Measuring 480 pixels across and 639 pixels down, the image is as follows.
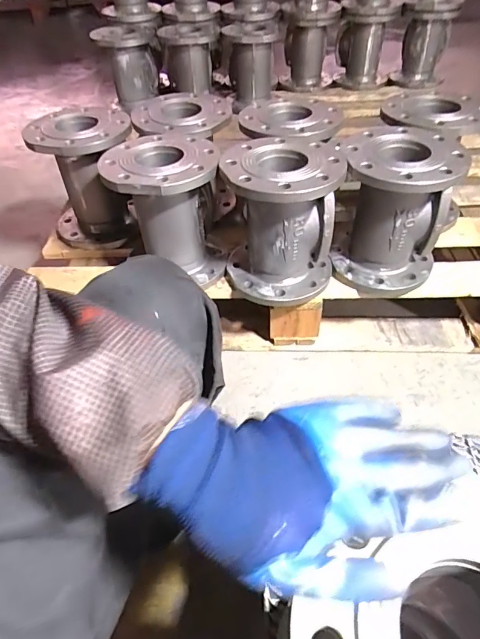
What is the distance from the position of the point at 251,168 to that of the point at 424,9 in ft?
3.56

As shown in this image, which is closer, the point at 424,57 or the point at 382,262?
the point at 382,262

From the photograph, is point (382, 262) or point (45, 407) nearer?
point (45, 407)

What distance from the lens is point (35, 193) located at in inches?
57.96

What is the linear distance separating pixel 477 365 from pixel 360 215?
399mm

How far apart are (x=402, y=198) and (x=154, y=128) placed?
17.91 inches

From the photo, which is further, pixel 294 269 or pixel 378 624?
pixel 294 269

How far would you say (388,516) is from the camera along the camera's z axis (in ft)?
0.78

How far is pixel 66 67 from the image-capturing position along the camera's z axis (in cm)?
207.0

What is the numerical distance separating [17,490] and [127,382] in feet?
0.44

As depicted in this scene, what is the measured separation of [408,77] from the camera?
4.620 ft

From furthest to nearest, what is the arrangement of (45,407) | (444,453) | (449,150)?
1. (449,150)
2. (444,453)
3. (45,407)

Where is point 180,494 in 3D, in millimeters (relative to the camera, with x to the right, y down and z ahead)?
(-33, 96, 231)

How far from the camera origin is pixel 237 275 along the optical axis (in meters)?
0.78

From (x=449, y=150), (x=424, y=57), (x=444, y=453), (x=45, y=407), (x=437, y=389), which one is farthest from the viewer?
(x=424, y=57)

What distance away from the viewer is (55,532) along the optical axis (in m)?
0.30

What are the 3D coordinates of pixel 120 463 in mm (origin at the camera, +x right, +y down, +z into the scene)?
(-61, 74, 215)

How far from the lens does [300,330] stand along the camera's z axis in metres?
0.84

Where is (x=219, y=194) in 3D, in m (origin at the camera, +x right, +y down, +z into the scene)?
(-0.046, -0.282, 0.945)

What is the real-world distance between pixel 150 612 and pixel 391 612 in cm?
48.5

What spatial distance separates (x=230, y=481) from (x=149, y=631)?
0.49 m

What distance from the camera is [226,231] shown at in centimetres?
88.8

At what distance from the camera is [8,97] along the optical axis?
186.5 cm
